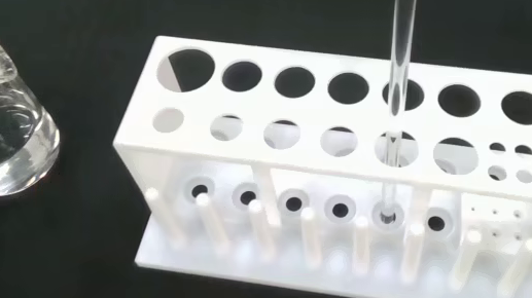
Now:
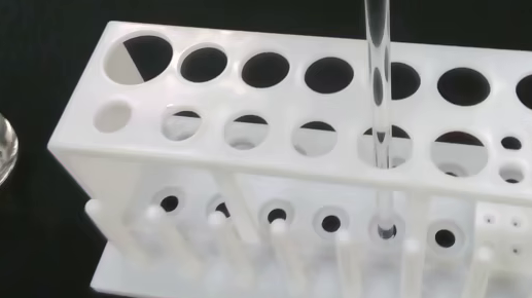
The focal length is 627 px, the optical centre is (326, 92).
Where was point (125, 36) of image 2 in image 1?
[173, 50]
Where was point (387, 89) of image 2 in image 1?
[402, 102]
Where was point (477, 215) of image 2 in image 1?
[463, 204]
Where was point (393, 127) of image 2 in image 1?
[403, 133]
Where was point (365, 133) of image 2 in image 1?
[380, 137]
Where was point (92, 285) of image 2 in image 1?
[136, 260]
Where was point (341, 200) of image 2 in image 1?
[349, 191]
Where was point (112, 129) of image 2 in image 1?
[169, 130]
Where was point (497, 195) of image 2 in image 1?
[486, 190]
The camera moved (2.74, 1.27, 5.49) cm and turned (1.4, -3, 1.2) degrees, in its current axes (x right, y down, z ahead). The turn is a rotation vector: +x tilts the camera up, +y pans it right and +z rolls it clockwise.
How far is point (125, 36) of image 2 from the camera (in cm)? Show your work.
In image 1: (173, 50)
Lens distortion: small
With the camera's turn undone = (173, 50) rotated by (-1.4, 3, -1.2) degrees = (207, 69)
Shift in x = 207 − 125 = 82 px
Pixels from centre = 207 − 326 = -119 px
Depth = (focal length × move right − pixels from centre × move ahead) ÷ shift = (627 × 2.74 − (-119) × 5.49) ÷ 82 = (1717.98 − (-653.31)) ÷ 82 = 2371.29 ÷ 82 = 28.9 cm
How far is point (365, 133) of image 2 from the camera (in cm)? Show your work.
In image 1: (380, 137)
Lens distortion: small
With the camera's turn undone = (380, 137) rotated by (-1.4, 3, -1.2) degrees = (414, 151)
Shift in x = 414 − 365 = 49 px
Pixels from centre = 414 − 326 = 88 px
Depth = (focal length × move right − pixels from centre × move ahead) ÷ shift = (627 × 2.74 − 88 × 5.49) ÷ 49 = (1717.98 − 483.12) ÷ 49 = 1234.86 ÷ 49 = 25.2 cm
